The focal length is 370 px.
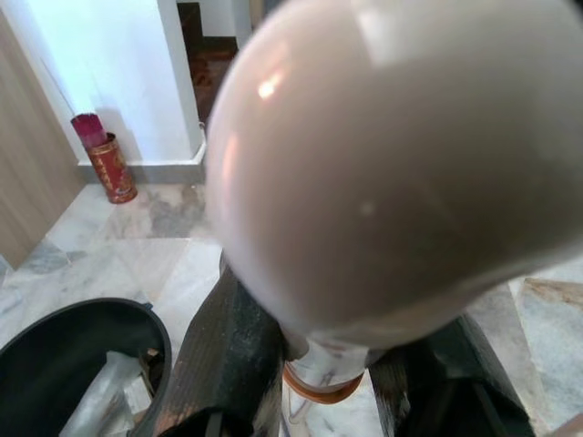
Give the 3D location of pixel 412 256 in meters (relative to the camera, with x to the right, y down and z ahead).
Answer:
(0.019, 0.006, 0.060)

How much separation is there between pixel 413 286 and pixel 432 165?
2.1 centimetres

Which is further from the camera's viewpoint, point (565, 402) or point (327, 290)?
point (565, 402)

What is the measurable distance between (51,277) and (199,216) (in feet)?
1.511

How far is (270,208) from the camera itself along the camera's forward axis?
0.205ft

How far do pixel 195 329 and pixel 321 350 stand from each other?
2.5cm

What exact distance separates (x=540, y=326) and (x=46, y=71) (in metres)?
1.577

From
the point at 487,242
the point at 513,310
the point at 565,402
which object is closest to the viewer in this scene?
the point at 487,242

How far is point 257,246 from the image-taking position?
2.57 inches

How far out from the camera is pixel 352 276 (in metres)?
0.062

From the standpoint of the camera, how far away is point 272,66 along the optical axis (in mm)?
64

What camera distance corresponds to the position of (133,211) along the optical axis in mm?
1290

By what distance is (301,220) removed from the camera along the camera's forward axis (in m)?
0.060

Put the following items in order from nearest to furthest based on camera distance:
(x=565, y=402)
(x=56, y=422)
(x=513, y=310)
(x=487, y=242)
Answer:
1. (x=487, y=242)
2. (x=56, y=422)
3. (x=565, y=402)
4. (x=513, y=310)

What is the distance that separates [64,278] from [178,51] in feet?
2.510

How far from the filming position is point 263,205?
2.48 inches

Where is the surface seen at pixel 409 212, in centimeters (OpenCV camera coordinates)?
(1.8, -0.1, 5.7)

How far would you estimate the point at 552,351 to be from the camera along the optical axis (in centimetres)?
88.1

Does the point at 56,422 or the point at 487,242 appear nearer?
the point at 487,242

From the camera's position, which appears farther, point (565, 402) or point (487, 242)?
point (565, 402)

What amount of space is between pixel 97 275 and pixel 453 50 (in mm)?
1197

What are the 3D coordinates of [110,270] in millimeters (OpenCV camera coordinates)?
(-537, 161, 1092)

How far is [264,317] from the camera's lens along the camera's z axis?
2.67 inches
